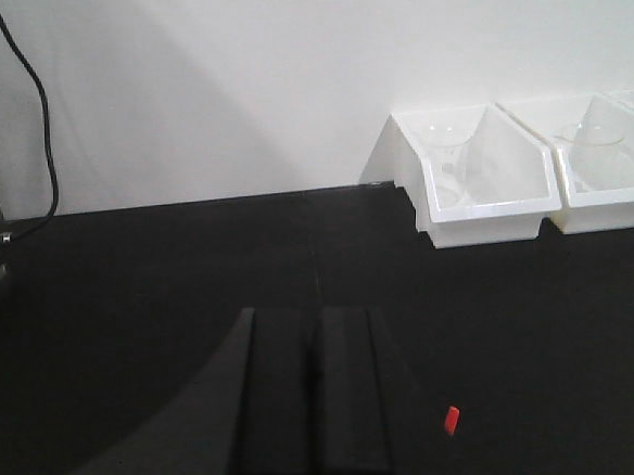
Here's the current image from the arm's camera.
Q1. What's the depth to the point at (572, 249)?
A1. 25.7 inches

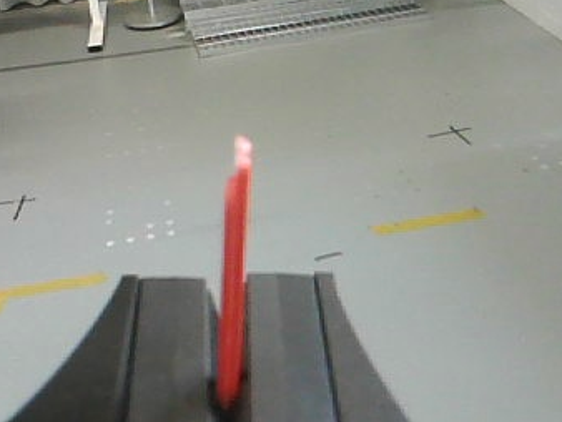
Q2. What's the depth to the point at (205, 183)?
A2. 89.8 inches

